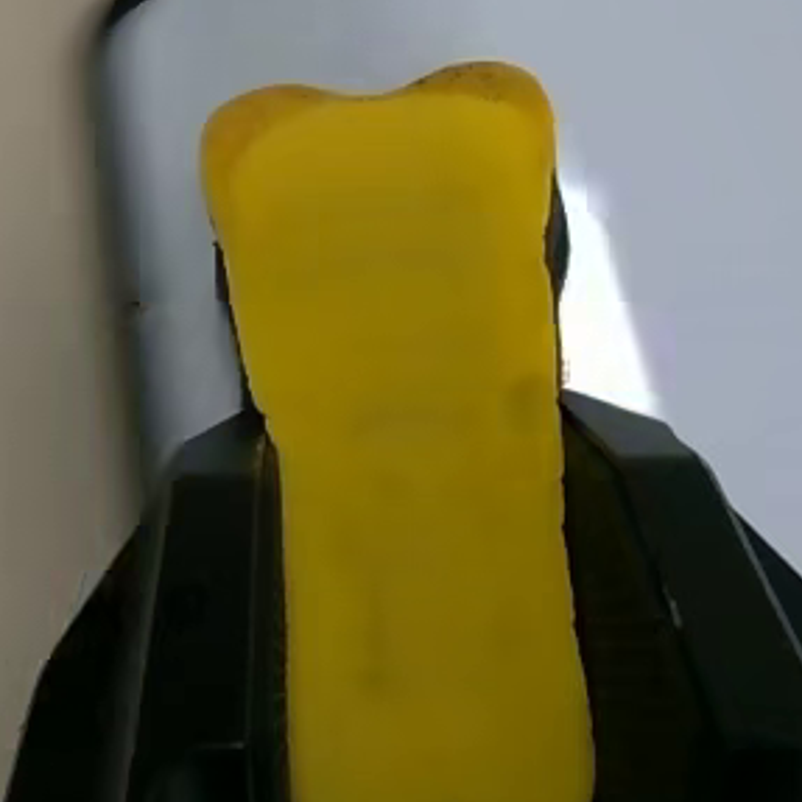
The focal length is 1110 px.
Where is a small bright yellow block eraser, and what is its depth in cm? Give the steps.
Location: (378, 219)
Edge pixels: (280, 471), (561, 449)
Size in pixels = sqrt((561 - 280)^2 + (471 - 449)^2) = 282 px
True size ≈ 2.3 cm
Distance from the camera = focal length * true size / size in pixels = 1110 * 2.3 / 282 = 9.1 cm
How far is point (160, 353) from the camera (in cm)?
11.3
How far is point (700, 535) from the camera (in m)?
0.075
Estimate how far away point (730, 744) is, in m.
0.061
